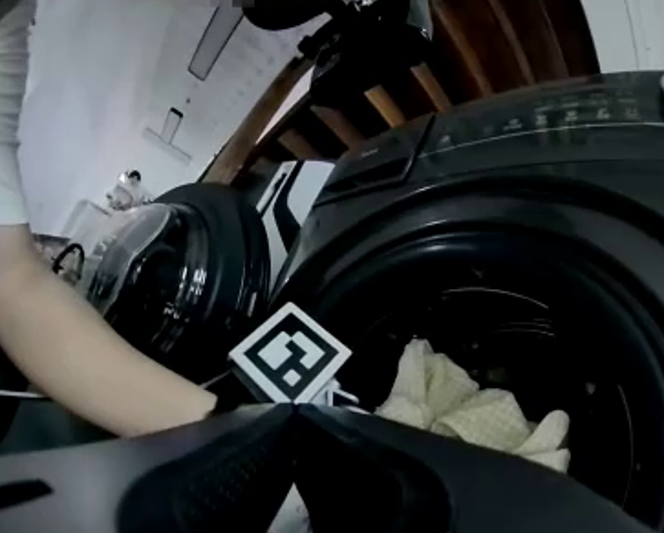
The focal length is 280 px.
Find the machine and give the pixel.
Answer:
[575, 162]

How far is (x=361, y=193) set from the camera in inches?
14.17

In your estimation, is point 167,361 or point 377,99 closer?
point 167,361

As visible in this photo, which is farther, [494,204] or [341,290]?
[341,290]

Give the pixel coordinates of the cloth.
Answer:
(474, 409)

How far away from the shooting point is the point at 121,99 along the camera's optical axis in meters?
2.417

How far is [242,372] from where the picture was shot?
0.619ft

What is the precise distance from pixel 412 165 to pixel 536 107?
14.5 centimetres

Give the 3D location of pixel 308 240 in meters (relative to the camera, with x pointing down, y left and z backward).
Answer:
(-0.038, 0.035, -0.408)

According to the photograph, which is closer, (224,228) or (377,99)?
(224,228)

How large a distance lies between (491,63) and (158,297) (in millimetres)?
1912

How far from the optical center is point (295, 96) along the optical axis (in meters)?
1.616

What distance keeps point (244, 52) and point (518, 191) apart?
116.99 inches

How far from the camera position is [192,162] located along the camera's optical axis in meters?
4.875

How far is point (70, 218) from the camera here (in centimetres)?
303.4

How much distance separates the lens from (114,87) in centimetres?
206.7

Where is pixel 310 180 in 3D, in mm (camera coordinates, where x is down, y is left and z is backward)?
(-258, 63, -807)

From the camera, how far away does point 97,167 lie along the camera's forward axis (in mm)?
3047

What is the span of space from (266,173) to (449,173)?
2.692ft
